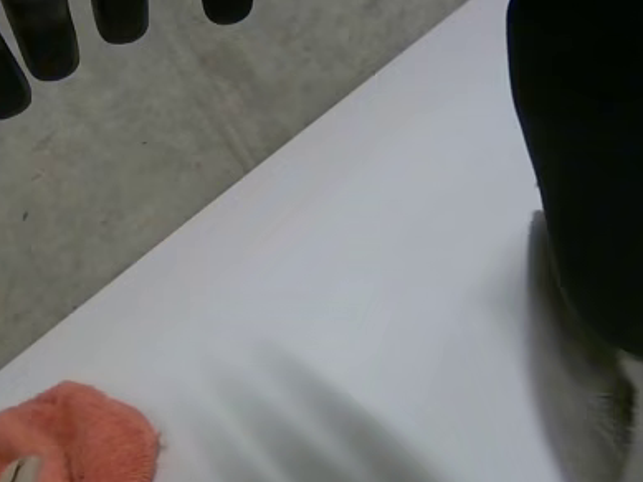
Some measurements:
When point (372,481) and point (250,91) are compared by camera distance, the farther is point (250,91).
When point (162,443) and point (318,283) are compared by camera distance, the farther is point (318,283).
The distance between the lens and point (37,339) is 0.590 meters.
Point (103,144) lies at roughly 0.592 meters from the camera.
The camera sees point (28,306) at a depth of 0.582 meters.
